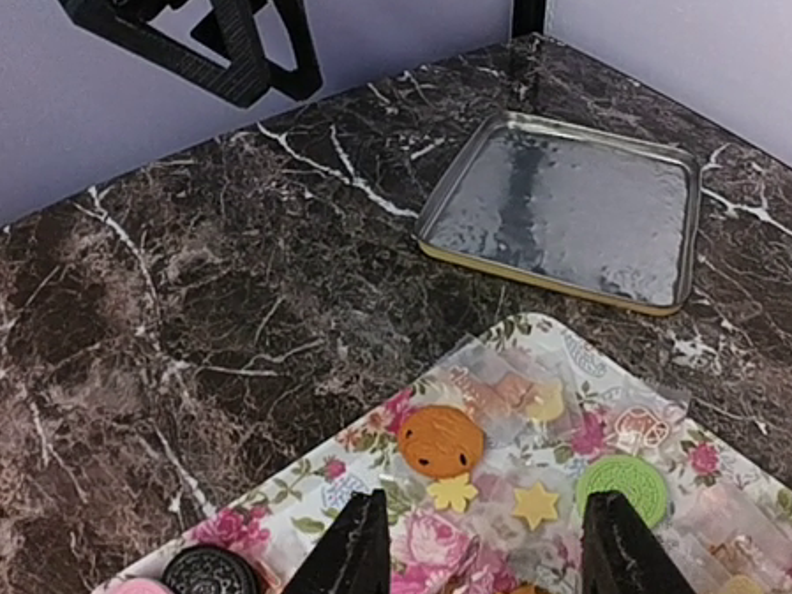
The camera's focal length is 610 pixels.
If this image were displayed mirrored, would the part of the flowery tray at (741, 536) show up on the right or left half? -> left
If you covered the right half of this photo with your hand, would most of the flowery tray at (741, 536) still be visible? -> no
